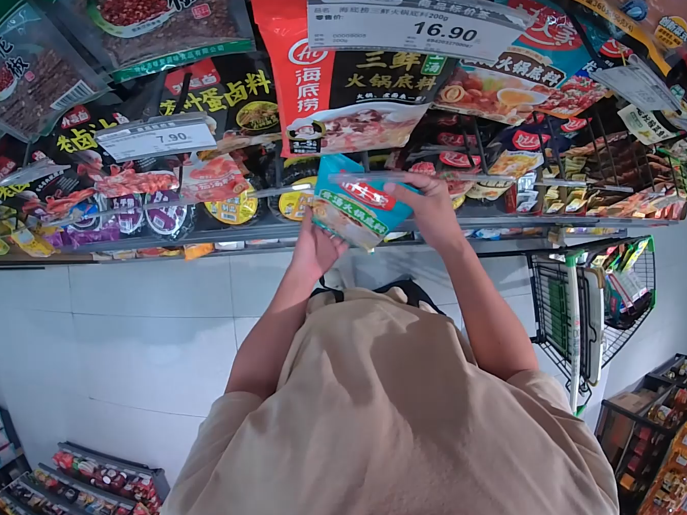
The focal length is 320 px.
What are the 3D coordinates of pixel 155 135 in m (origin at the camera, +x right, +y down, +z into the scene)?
(-0.139, -0.090, 0.190)

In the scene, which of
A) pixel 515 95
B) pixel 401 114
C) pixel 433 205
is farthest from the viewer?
pixel 433 205

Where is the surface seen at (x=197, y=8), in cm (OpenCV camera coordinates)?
(-9.6, -16.3, 14.1)

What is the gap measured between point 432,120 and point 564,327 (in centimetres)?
92.4

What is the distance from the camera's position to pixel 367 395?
0.279m

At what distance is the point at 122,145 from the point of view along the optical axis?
0.192 meters

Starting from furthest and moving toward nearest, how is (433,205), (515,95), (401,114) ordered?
1. (433,205)
2. (515,95)
3. (401,114)

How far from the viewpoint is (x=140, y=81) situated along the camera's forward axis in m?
0.239

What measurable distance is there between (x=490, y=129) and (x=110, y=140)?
55.7 centimetres

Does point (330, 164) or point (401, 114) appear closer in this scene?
point (401, 114)

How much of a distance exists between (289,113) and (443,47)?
0.157 m

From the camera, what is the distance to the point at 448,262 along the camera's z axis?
446mm

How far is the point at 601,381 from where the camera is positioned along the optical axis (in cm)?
175.8

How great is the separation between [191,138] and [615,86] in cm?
31.3

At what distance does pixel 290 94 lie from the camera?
0.729 feet

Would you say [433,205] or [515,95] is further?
[433,205]

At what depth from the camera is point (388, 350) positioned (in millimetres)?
369

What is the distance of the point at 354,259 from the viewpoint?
1.512m

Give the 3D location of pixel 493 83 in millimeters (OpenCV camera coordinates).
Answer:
(176, -202, 295)

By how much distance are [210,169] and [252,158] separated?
17.4cm

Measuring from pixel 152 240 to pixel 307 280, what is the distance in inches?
23.97

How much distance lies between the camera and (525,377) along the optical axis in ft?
1.148
